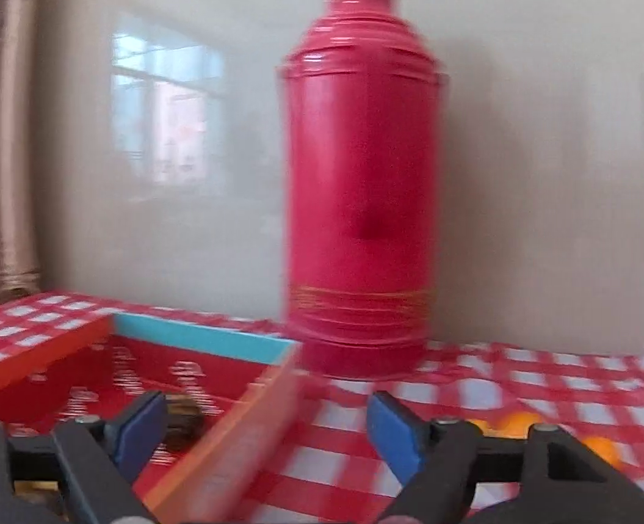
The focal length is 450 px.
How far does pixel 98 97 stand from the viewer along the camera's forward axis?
0.589m

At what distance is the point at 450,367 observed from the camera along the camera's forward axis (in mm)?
401

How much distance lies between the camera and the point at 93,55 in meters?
0.584

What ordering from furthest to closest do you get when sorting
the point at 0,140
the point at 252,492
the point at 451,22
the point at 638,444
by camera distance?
the point at 0,140 → the point at 451,22 → the point at 638,444 → the point at 252,492

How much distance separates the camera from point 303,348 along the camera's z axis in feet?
1.308

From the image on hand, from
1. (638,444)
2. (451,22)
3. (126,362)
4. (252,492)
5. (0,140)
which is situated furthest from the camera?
(0,140)

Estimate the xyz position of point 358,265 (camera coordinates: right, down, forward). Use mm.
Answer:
(29, 3, 371)

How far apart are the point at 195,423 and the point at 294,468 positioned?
2.82 inches

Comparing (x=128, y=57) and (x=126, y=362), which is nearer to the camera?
(x=126, y=362)

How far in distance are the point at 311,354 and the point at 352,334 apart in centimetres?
4.2

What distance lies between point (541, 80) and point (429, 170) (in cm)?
20.9

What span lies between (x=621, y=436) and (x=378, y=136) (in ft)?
0.990

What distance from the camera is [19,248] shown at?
1.958ft

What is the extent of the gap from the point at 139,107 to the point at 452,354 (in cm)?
50.9

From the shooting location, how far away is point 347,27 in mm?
351

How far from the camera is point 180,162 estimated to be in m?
0.568

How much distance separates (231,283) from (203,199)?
11.4 cm

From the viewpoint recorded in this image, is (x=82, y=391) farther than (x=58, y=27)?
No

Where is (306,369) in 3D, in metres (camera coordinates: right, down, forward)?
(-0.013, 0.095, 0.397)

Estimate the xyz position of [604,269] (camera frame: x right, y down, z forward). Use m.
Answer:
(0.326, 0.002, 0.449)

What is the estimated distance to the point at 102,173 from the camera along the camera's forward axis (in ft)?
1.982

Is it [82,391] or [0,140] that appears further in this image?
[0,140]

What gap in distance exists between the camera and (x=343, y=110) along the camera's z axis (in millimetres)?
345
